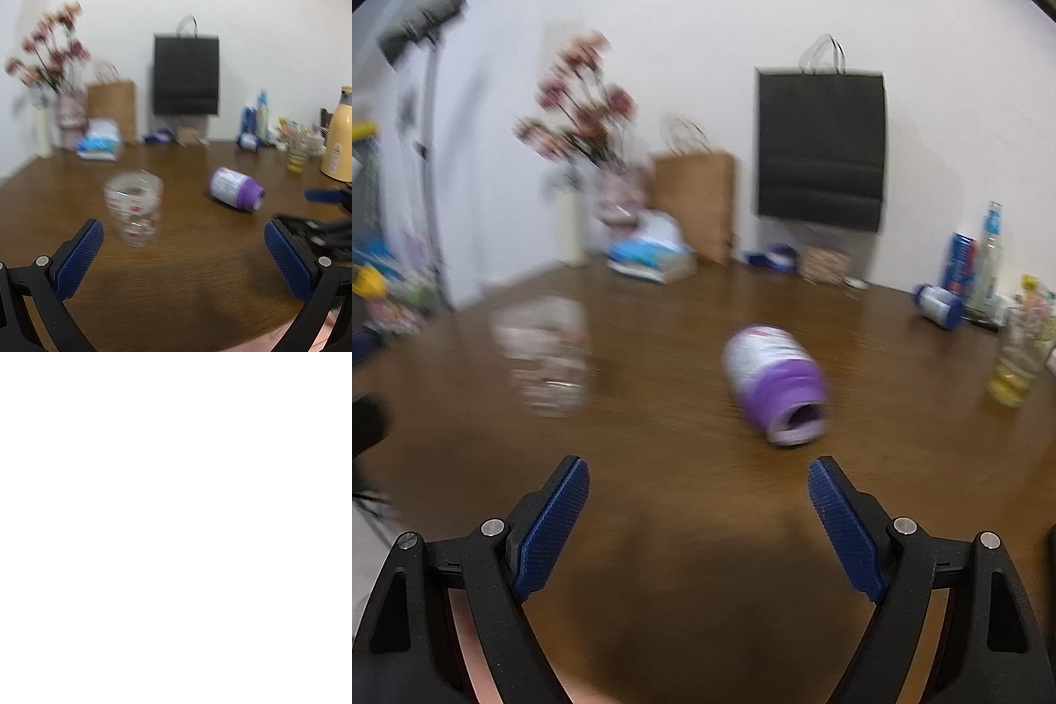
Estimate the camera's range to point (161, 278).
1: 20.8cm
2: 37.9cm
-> 1
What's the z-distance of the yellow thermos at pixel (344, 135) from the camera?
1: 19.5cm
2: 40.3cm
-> 2
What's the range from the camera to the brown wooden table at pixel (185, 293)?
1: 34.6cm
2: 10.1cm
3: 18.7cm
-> 3
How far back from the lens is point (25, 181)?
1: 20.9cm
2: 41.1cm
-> 2
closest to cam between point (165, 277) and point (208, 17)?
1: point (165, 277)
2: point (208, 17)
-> 1
